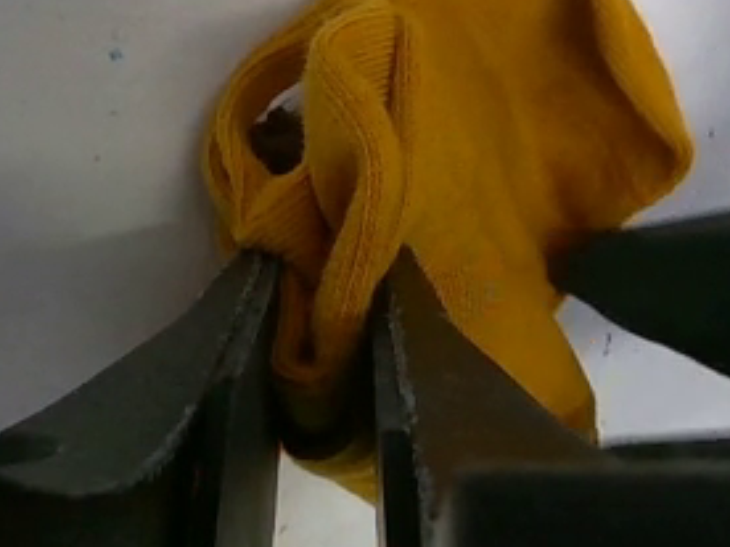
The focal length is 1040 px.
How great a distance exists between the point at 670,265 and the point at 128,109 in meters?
0.109

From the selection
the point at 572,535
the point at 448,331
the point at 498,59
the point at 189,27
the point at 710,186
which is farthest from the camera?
the point at 710,186

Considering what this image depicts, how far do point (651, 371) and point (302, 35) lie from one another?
16.3cm

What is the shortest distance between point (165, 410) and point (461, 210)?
0.322ft

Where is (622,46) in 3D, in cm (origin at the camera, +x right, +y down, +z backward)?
(4.4, -3.9, -17.5)

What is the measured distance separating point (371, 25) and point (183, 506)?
81 mm

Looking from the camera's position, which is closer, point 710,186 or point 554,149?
point 554,149

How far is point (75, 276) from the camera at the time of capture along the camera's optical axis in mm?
151

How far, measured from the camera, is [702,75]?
26.0 centimetres

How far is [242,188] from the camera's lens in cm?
15.2

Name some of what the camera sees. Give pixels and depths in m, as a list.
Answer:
- mustard sock [485,80]: 0.174 m

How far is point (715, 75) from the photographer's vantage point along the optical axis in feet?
0.872

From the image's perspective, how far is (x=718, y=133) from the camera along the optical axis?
27.5 centimetres

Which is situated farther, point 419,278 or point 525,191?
point 525,191

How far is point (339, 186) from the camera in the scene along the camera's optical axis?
133mm

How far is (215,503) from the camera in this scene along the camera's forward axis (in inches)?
3.19

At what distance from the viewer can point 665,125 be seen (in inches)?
7.19

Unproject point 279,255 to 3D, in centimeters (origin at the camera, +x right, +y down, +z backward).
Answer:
(-1.1, -0.3, -13.8)
